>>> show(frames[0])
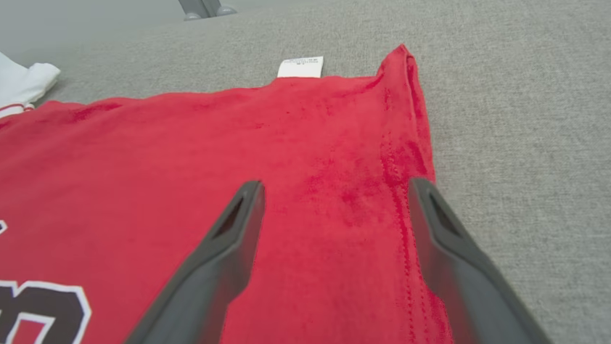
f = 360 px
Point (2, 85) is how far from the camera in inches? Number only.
11.5
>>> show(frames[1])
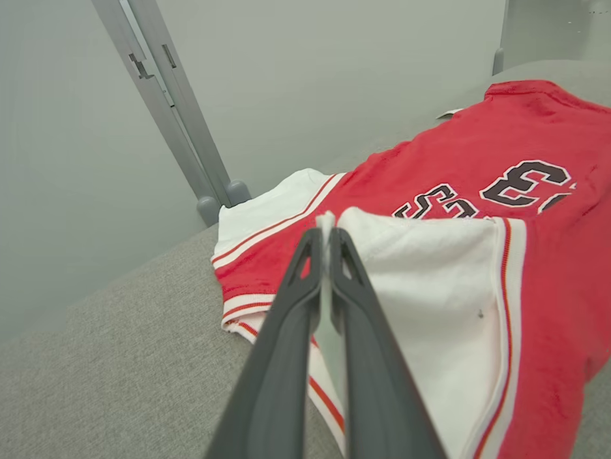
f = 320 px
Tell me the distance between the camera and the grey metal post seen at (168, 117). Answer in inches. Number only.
21.1
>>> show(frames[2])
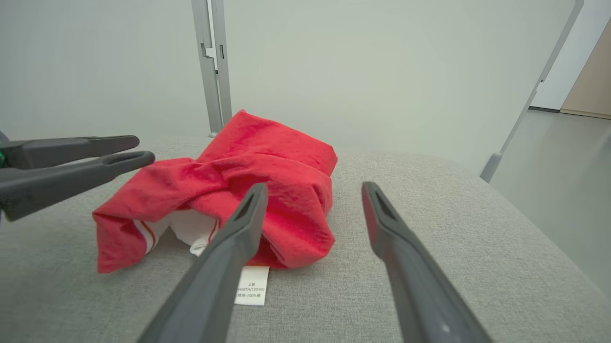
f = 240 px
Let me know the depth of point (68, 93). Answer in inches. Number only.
27.7
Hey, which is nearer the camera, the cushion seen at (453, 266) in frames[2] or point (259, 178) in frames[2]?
point (259, 178) in frames[2]
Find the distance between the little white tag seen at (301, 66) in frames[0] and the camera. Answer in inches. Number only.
9.0
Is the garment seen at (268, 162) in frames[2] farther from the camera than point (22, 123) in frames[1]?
No
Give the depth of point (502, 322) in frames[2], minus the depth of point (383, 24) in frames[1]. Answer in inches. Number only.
-19.2
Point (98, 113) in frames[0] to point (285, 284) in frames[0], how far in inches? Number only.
6.6
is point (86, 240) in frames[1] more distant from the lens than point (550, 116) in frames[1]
Yes
